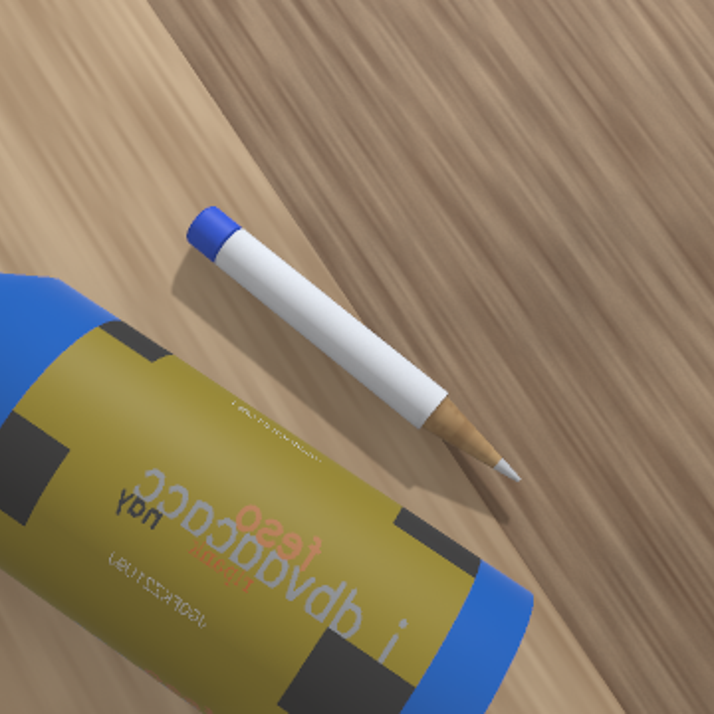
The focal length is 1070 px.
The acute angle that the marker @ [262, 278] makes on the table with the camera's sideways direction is 39 degrees.
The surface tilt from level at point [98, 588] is 41 degrees.
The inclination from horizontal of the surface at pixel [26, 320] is 33 degrees.
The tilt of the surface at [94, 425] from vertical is 78 degrees.
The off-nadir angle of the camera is 14 degrees.
